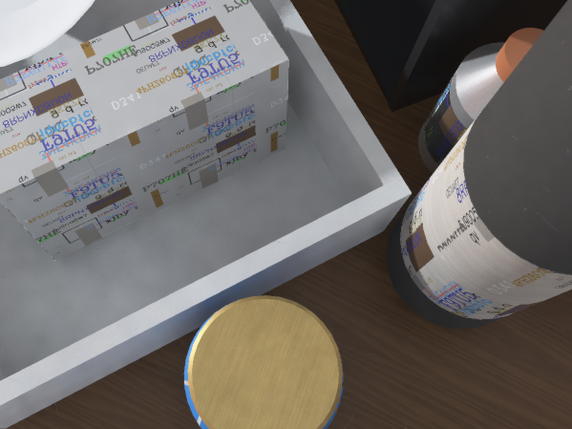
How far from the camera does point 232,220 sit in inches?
17.05

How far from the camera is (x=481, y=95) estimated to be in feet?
1.21

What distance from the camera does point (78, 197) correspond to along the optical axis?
36.1 cm

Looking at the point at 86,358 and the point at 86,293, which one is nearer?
the point at 86,358

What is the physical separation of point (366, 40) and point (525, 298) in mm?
227

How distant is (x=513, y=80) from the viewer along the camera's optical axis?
24.5 centimetres

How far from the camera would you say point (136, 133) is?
337 millimetres

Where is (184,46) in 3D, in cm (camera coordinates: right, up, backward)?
(-5.4, 8.9, -35.5)

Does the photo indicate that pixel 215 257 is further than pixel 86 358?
Yes

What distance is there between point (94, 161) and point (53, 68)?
56mm

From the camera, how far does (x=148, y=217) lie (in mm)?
430

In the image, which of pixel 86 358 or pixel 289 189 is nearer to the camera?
pixel 86 358

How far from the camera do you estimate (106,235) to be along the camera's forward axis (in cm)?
41.8

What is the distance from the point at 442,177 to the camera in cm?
32.0

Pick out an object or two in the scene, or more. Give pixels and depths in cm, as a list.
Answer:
- jar [264,376]: 30.5 cm
- box [133,118]: 33.7 cm

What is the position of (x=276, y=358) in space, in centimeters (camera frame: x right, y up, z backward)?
(-0.4, -6.6, -30.8)

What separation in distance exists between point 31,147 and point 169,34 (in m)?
0.09

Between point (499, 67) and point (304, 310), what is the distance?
16.3 cm
